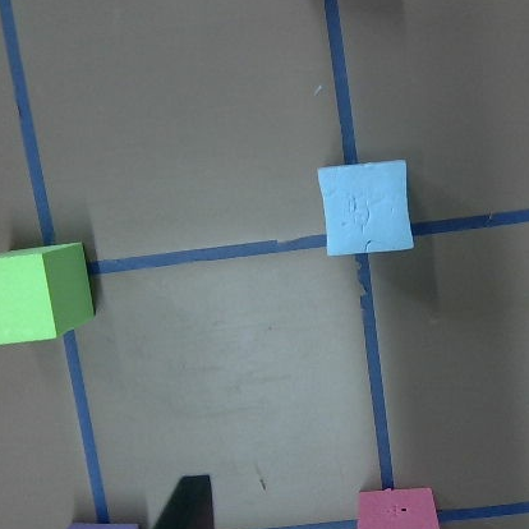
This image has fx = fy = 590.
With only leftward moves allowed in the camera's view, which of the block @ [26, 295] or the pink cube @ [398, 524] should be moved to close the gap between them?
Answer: the pink cube
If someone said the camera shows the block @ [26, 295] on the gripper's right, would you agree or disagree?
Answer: disagree
